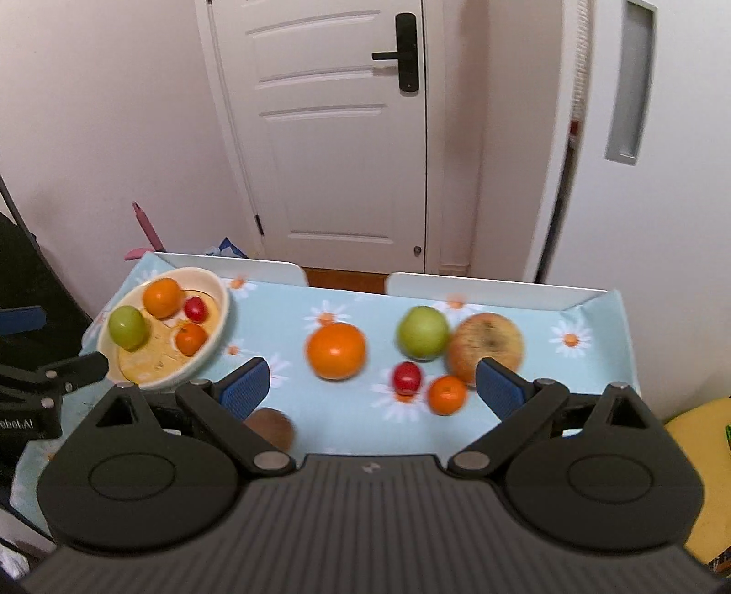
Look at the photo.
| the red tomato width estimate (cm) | 2.9 |
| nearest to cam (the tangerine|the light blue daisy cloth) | tangerine |
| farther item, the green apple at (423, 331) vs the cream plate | cream plate |
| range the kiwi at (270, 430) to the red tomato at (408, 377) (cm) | 13.3 |
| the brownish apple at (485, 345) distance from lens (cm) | 28.1 |
